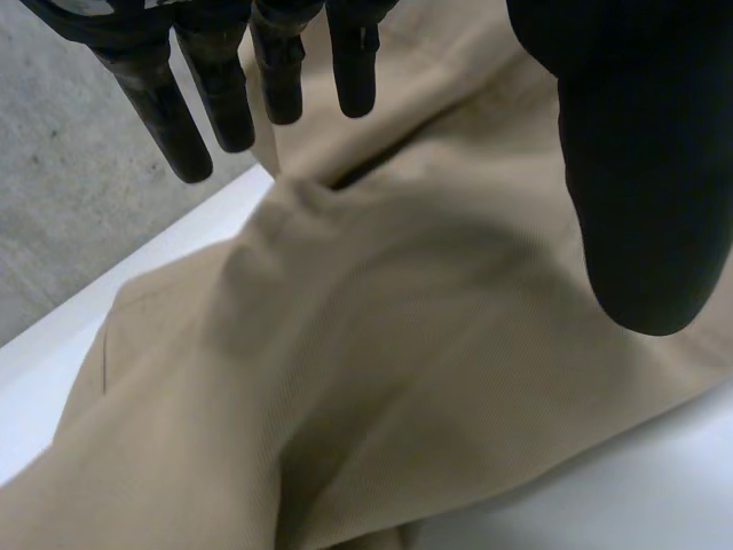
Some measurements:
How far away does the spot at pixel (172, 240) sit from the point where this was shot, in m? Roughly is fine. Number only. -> 0.58
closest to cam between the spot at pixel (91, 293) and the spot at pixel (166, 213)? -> spot at pixel (91, 293)
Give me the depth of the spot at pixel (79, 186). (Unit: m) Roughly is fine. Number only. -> 0.56
